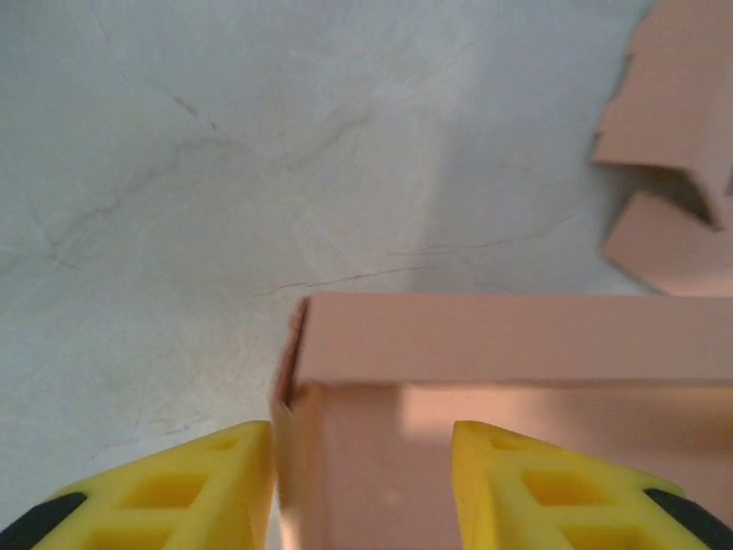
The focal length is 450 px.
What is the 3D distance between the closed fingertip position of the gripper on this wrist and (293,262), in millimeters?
91

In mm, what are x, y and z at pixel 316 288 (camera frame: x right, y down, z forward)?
(-17, 4, 172)

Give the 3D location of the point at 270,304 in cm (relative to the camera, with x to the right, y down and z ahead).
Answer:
(-3.3, 1.0, 16.7)

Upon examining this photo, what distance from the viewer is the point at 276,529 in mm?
164

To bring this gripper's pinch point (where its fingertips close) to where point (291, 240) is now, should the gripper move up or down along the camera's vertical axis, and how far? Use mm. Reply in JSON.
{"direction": "up", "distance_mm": 49}

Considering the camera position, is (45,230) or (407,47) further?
(407,47)

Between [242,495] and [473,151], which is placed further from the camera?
[473,151]

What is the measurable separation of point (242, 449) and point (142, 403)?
9.6 cm

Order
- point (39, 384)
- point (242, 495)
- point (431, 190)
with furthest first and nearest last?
point (431, 190), point (39, 384), point (242, 495)

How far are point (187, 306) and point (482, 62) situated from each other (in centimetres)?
16.1

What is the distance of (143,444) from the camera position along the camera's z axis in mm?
153

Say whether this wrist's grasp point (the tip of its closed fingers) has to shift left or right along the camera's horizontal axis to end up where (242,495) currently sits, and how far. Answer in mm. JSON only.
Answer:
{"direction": "left", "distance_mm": 19}

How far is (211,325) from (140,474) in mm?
95

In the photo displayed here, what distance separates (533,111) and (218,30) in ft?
0.453

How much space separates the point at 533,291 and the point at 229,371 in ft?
0.434

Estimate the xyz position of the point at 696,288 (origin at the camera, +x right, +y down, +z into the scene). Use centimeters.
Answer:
(16.0, 0.6, 21.2)

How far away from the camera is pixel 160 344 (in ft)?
0.513

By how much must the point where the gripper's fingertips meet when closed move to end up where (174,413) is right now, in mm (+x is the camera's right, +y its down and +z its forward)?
(-66, 13, 64)

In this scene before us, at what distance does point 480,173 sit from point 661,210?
0.089 metres

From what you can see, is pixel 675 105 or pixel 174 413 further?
pixel 675 105

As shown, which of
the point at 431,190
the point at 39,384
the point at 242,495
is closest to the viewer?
the point at 242,495

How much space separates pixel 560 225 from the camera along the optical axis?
0.672ft

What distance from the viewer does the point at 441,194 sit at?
18.9cm

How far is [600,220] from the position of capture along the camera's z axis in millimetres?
211

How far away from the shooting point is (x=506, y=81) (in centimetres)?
20.1

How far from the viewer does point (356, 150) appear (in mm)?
180

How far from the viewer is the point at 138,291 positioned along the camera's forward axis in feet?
0.509
